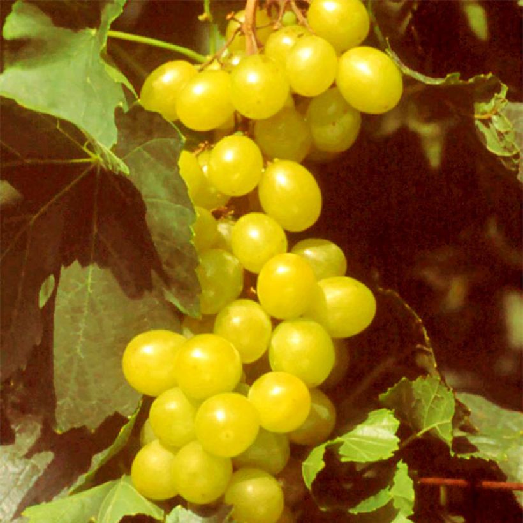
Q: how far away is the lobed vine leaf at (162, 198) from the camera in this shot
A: 39.5 cm
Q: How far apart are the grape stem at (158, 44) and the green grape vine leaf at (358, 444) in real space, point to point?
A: 15.6 cm
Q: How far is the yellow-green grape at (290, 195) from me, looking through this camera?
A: 39.4 cm
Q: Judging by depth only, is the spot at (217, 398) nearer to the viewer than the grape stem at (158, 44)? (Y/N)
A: Y
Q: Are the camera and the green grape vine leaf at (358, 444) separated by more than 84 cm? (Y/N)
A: N
